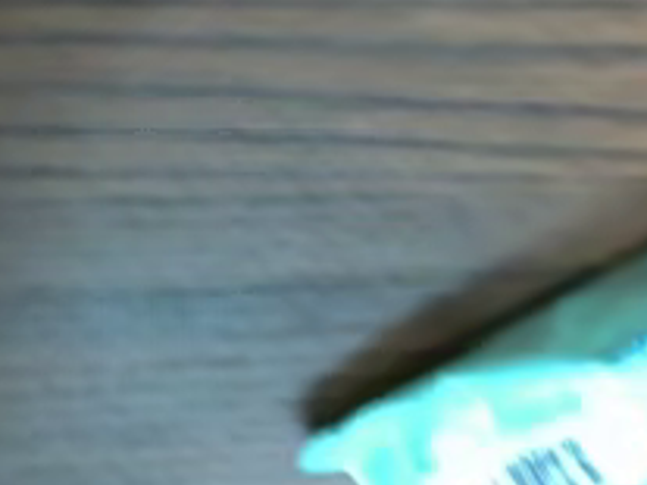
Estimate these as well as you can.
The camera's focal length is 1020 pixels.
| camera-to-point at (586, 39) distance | 5.2 inches |
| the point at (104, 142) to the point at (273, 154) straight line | 0.8 inches |
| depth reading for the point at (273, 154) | 5.4 inches |
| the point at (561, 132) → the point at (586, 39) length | 0.5 inches |
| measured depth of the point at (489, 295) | 6.0 inches |
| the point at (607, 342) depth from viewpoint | 5.6 inches |
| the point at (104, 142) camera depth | 5.3 inches |
